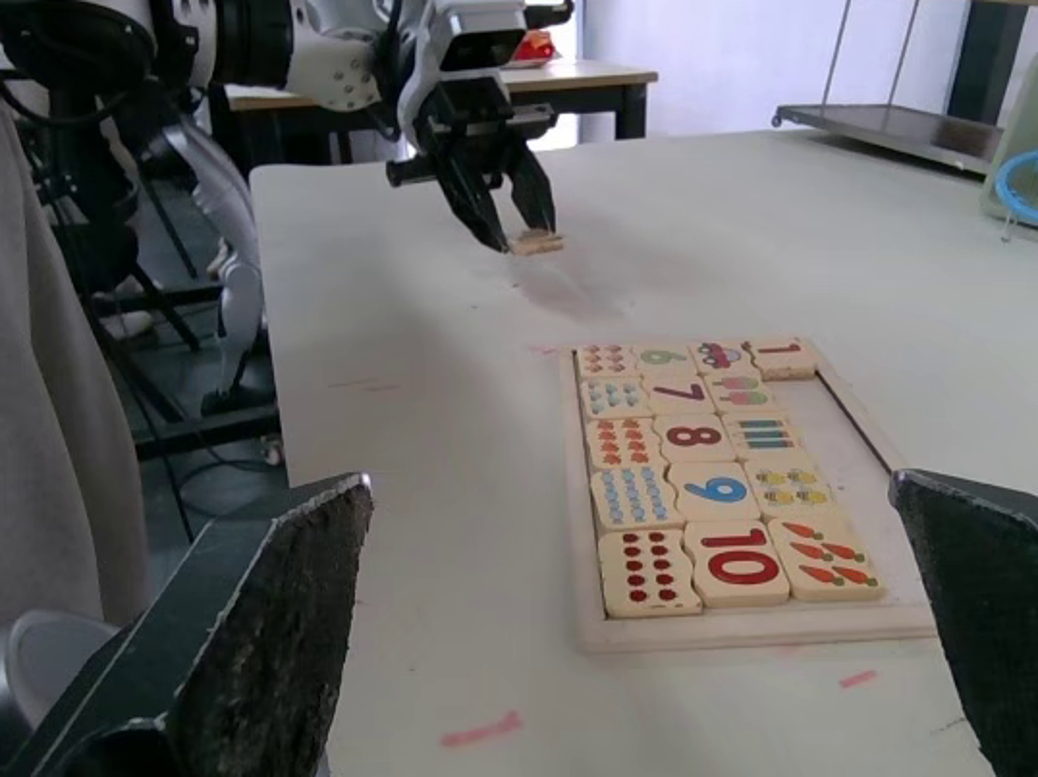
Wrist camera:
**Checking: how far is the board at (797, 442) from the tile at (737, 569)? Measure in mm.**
Around 83mm.

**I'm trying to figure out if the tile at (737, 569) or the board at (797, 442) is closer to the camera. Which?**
Should be the tile.

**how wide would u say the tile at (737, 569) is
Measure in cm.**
It's about 2.7cm across.

